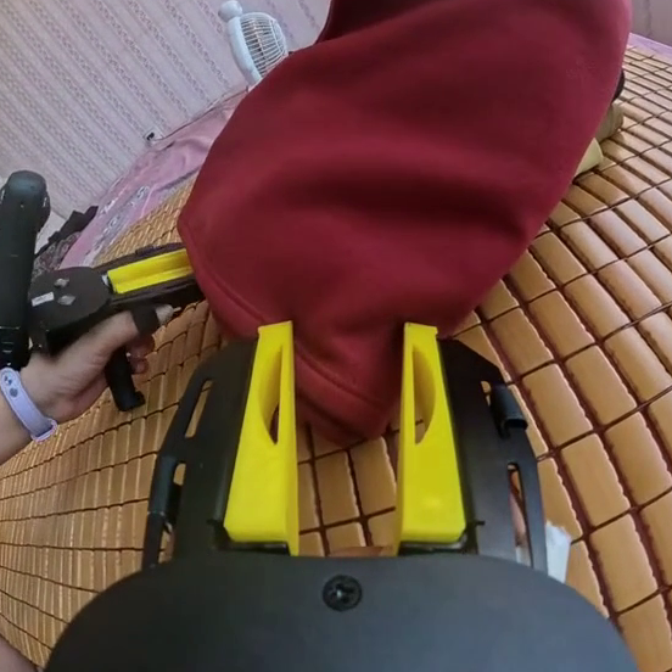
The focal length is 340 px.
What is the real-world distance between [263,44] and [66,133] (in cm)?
146.2

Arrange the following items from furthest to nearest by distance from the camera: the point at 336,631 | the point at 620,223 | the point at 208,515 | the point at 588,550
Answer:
1. the point at 620,223
2. the point at 588,550
3. the point at 208,515
4. the point at 336,631

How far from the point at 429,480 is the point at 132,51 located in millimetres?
2092

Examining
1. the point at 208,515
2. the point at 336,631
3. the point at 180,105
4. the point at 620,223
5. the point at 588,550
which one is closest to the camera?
the point at 336,631

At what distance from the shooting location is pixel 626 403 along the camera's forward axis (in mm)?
122

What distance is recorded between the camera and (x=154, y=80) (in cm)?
131.7

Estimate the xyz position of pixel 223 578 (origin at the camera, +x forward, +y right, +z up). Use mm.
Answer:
(47, -19, -40)

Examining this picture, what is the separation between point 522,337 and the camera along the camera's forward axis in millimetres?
165

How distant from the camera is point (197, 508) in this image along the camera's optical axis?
6.4cm

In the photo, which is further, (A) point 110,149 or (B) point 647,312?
(A) point 110,149

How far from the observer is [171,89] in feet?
4.52

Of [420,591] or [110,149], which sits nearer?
[420,591]

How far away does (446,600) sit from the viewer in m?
0.04

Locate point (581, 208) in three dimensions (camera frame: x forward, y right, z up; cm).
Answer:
(18.7, 16.7, 8.6)

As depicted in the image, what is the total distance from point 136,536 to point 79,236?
147.0 cm

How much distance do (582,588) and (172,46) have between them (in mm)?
2098

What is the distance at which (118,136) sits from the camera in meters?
1.50

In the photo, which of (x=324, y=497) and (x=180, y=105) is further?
(x=180, y=105)

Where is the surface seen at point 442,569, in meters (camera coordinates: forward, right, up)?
(0.047, 0.017, -0.038)

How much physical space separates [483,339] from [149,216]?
31.24 inches

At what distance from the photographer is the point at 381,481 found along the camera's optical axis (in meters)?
0.17

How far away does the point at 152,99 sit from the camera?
1392mm

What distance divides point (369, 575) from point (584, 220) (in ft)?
0.78
